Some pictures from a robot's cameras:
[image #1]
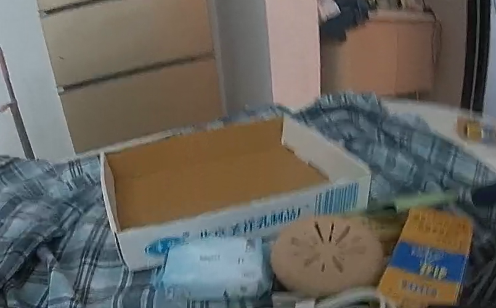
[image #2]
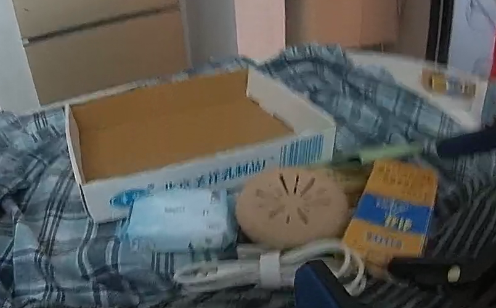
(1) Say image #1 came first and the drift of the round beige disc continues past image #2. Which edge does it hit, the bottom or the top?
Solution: the top
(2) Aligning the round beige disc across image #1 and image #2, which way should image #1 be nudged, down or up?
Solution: up
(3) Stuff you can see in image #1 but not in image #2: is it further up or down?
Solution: up
